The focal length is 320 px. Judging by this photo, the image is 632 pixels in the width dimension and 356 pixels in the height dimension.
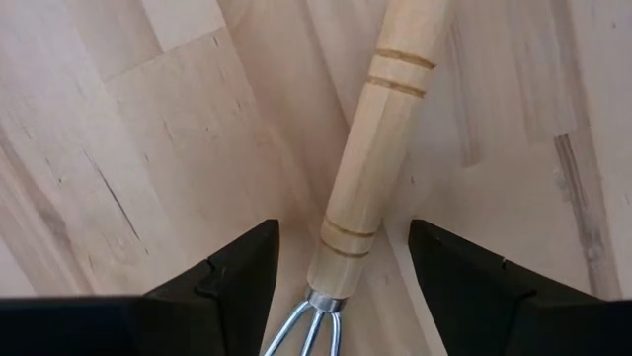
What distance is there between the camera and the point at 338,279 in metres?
0.101

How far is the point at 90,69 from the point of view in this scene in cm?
10.3

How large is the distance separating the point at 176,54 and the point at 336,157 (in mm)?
60

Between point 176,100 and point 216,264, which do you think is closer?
point 216,264

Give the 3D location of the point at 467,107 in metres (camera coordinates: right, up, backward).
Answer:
(0.046, 0.023, -0.099)

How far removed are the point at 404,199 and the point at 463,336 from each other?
45mm

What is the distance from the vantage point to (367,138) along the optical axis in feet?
0.293

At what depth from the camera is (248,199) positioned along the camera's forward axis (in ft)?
0.360

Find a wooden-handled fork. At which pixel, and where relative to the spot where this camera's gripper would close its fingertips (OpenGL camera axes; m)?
[365, 188], offset (0.004, 0.017, 0.017)

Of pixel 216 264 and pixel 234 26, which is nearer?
pixel 216 264

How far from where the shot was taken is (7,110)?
0.107 meters

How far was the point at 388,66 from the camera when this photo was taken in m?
0.083

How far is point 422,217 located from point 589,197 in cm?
5.3

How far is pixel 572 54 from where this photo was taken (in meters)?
0.094

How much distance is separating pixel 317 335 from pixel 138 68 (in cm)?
11.1

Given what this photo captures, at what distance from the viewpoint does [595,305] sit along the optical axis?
0.043 metres

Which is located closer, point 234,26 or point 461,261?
point 461,261

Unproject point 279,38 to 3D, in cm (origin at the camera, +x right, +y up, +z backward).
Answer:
(-1.2, 4.4, -9.8)
